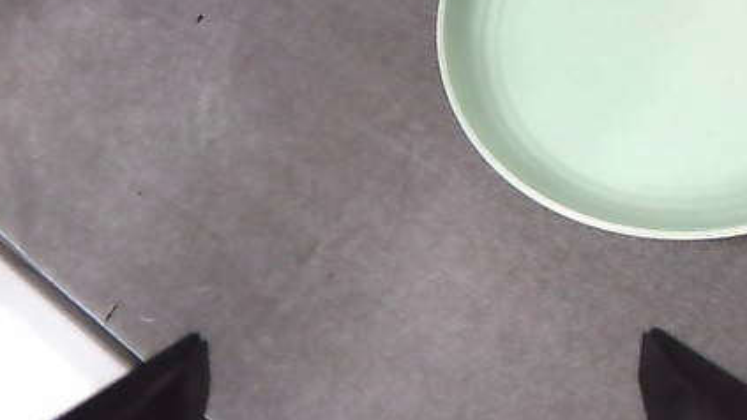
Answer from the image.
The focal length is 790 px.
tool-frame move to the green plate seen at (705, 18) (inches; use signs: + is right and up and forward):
(+4.6, +0.4, +8.9)
